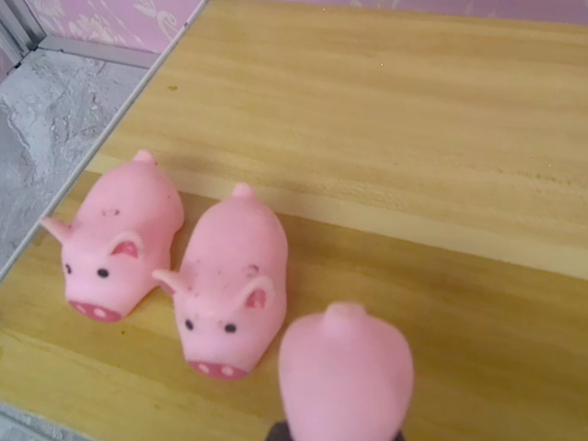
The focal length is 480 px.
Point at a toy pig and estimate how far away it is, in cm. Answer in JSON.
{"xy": [129, 217], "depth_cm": 14.7}
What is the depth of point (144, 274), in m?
0.147
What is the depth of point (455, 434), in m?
0.123
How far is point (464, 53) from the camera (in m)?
0.209
